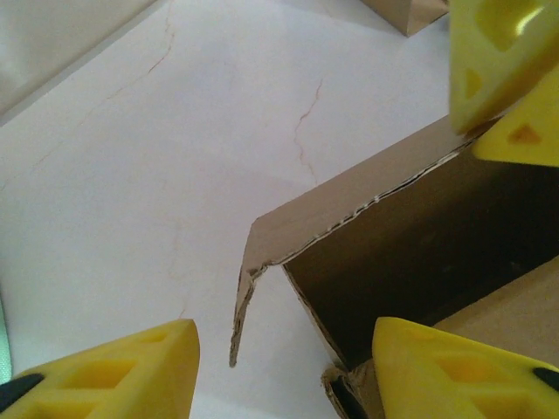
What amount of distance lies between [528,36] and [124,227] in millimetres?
288

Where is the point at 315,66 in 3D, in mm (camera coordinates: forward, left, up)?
(327, -34, 136)

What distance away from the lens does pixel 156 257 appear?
0.27 meters

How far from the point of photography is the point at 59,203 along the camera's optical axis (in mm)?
303

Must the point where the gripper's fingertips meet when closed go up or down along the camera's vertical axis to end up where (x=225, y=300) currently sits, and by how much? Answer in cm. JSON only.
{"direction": "down", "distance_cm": 3.3}

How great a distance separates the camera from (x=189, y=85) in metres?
0.34

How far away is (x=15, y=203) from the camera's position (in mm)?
308

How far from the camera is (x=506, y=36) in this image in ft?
0.23

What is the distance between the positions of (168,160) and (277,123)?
103 mm

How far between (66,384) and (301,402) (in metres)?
0.19

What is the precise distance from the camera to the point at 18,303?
10.66 inches

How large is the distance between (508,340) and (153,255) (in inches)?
9.62

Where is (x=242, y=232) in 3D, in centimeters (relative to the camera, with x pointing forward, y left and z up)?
(27.1, 3.0, -1.9)

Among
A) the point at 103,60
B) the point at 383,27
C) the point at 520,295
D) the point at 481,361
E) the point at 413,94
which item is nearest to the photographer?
the point at 481,361

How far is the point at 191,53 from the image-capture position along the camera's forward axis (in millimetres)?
354

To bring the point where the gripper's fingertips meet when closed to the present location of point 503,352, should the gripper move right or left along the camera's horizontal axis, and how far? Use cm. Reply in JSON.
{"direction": "right", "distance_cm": 4.4}

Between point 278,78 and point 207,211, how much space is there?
14.6 cm

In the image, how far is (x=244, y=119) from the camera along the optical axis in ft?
1.03

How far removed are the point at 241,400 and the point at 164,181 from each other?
183 mm

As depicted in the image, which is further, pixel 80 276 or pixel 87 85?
pixel 87 85

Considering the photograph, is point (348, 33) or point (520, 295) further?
point (348, 33)

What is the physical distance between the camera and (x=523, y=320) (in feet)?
0.29

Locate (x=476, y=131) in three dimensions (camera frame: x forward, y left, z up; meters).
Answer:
(0.081, -0.047, 0.018)

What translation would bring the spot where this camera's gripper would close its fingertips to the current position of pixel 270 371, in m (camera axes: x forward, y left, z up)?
(0.137, 0.008, -0.075)

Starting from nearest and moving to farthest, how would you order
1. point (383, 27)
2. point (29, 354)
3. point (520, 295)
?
point (520, 295)
point (29, 354)
point (383, 27)

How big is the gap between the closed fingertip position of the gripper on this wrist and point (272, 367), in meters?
0.16

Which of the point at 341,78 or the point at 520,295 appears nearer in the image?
the point at 520,295
